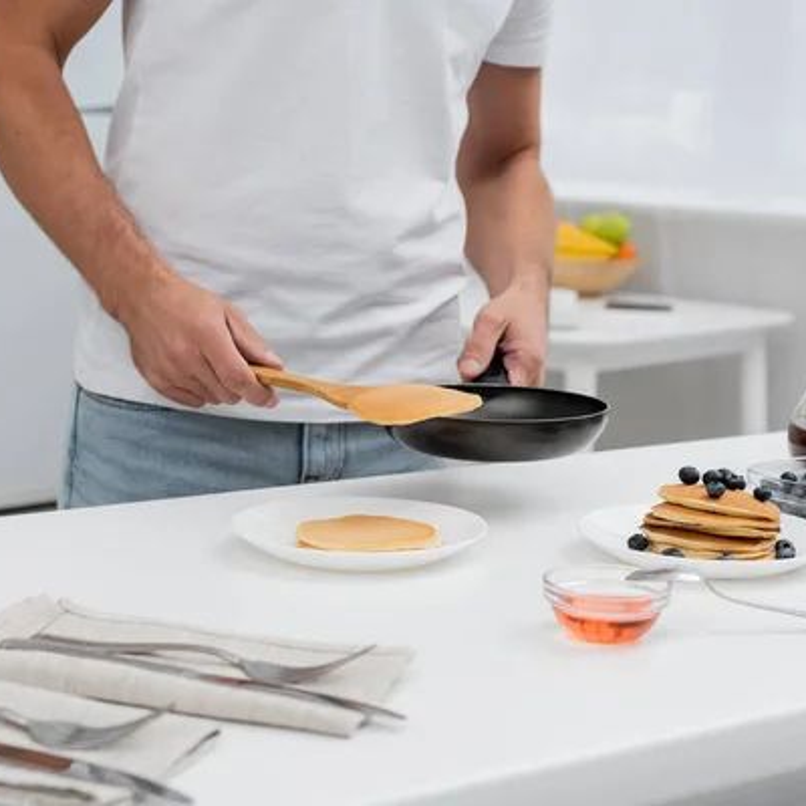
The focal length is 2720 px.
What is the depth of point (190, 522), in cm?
216.4
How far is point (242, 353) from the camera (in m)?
2.172
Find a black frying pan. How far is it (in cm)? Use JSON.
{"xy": [508, 424], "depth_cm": 217.5}
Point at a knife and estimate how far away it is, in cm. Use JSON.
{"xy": [192, 676], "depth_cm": 172.5}
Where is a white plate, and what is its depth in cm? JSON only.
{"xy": [631, 520], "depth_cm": 216.1}
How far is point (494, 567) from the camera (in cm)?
206.6
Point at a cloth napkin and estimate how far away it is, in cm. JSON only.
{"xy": [166, 686], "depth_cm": 169.4}
